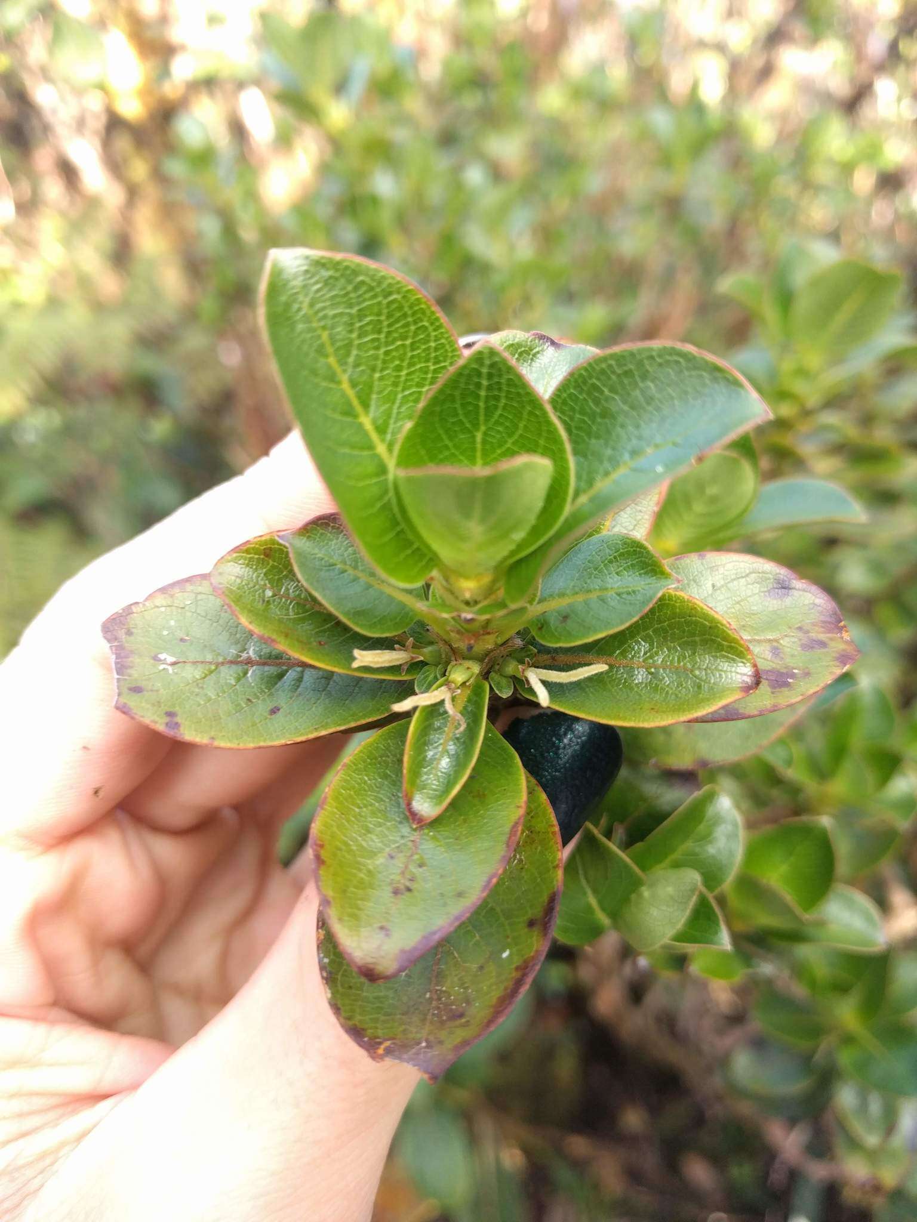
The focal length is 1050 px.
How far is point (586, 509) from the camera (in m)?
0.13
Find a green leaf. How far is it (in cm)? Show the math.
Position in the image: (357, 382)
Edges: (330, 255), (399, 582)
Apparent size = sqrt((399 - 330)^2 + (582 - 255)^2) = 334 px
Real size ≈ 4.0 cm
Distance = focal length * real size / apparent size = 1050 * 4.0 / 334 = 12.6 cm
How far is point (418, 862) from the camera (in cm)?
12.9
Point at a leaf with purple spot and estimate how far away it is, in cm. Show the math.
Position in the image: (227, 676)
Edges: (105, 637), (389, 715)
Apparent size = sqrt((389 - 105)^2 + (715 - 637)^2) = 295 px
Real size ≈ 4.1 cm
Distance = focal length * real size / apparent size = 1050 * 4.1 / 295 = 14.6 cm
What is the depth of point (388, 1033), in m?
0.14
